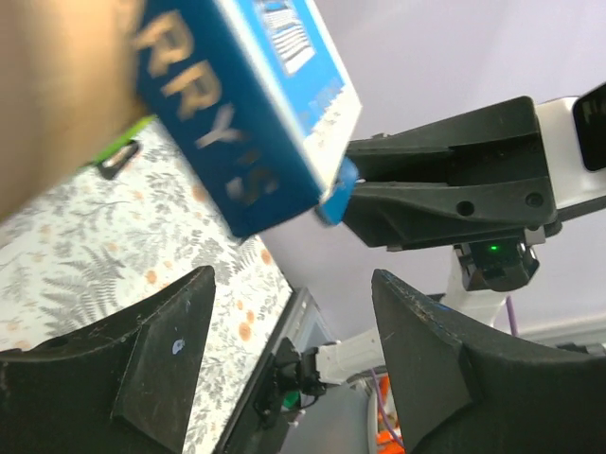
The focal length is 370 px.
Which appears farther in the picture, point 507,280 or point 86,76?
point 507,280

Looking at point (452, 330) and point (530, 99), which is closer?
point (452, 330)

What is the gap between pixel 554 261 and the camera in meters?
0.814

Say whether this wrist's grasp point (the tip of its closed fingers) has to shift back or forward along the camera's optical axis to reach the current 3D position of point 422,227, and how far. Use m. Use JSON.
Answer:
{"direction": "forward", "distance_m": 0.061}

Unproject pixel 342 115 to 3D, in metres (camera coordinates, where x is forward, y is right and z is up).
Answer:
(0.125, 0.016, 0.039)

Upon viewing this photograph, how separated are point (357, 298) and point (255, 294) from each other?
31.5 cm

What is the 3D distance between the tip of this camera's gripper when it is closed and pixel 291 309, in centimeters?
81.9

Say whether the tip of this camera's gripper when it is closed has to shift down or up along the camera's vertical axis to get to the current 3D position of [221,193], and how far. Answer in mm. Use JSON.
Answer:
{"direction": "up", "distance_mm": 27}

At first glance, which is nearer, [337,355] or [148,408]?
[148,408]

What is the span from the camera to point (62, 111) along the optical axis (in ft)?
0.230

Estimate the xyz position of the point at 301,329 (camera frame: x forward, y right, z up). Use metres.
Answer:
(0.955, 0.015, -0.255)

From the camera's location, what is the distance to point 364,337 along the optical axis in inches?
24.68

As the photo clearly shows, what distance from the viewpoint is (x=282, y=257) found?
100.4 cm

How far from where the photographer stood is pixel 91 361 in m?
0.061

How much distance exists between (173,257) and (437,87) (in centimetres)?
59.7

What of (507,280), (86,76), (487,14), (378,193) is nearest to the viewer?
(86,76)

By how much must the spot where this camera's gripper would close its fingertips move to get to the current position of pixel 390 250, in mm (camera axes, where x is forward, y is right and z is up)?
(88, 62, 5)

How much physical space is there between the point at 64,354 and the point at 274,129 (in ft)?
0.201

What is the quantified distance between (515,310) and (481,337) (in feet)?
3.185

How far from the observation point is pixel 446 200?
0.606ft

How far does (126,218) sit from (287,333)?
469mm

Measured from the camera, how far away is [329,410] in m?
0.934

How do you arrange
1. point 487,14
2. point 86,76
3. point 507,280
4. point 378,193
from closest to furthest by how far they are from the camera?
point 86,76, point 378,193, point 507,280, point 487,14

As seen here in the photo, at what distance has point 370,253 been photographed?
3.063ft

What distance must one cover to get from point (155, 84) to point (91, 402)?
0.066 m

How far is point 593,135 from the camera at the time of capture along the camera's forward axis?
18.9 centimetres

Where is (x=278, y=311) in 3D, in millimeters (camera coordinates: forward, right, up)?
(895, -40, -195)
